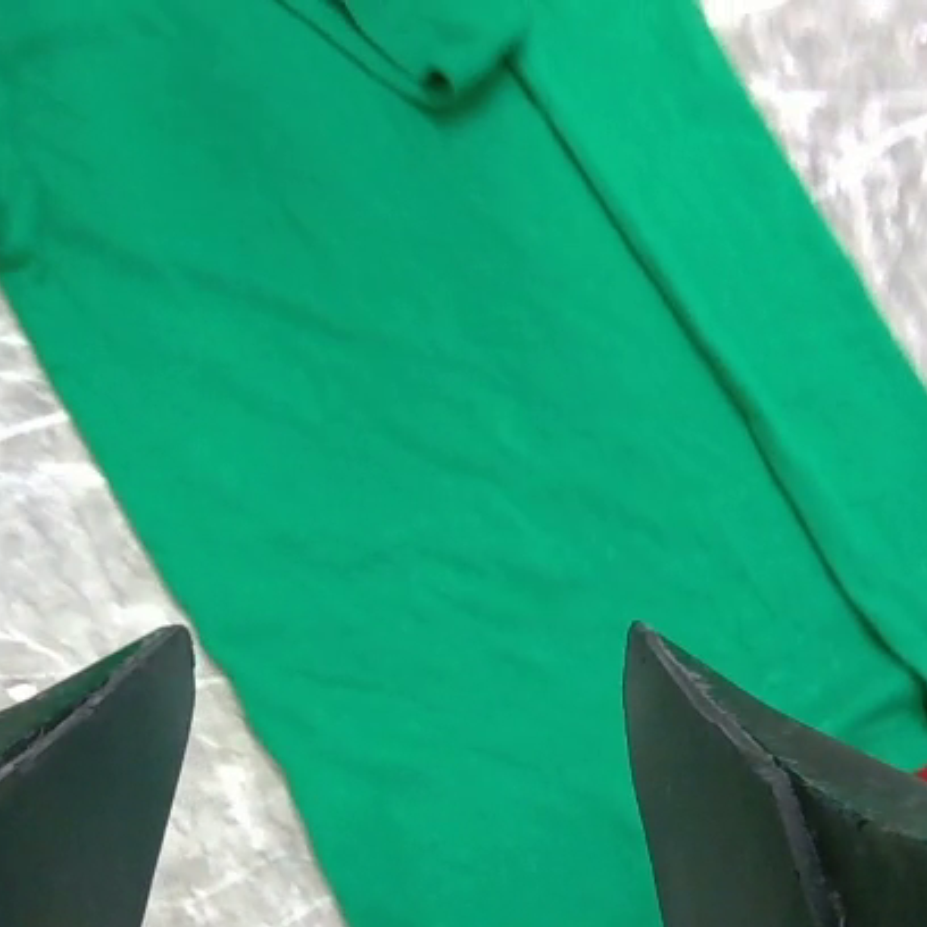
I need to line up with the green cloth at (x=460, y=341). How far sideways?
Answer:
right by 14 millimeters
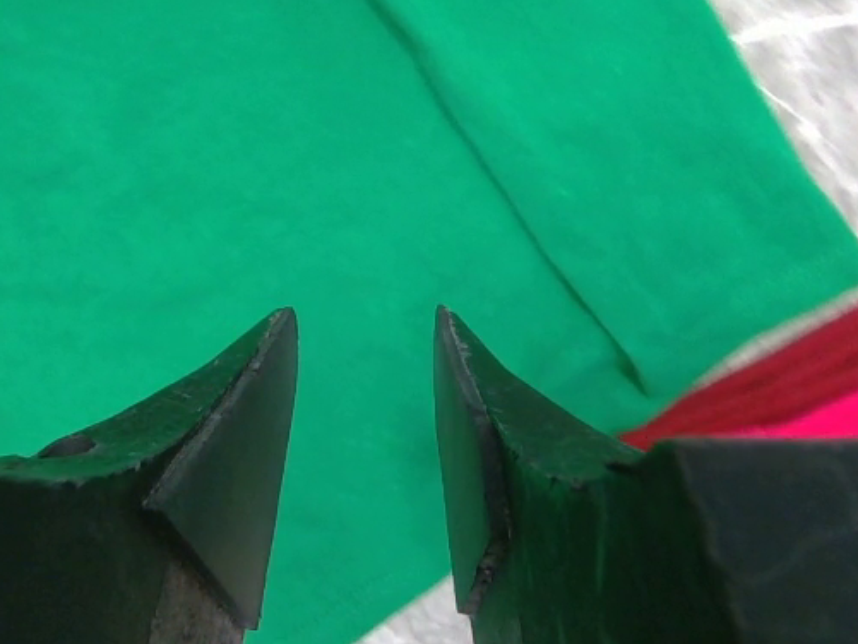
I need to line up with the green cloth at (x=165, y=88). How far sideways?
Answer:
left by 72 millimeters
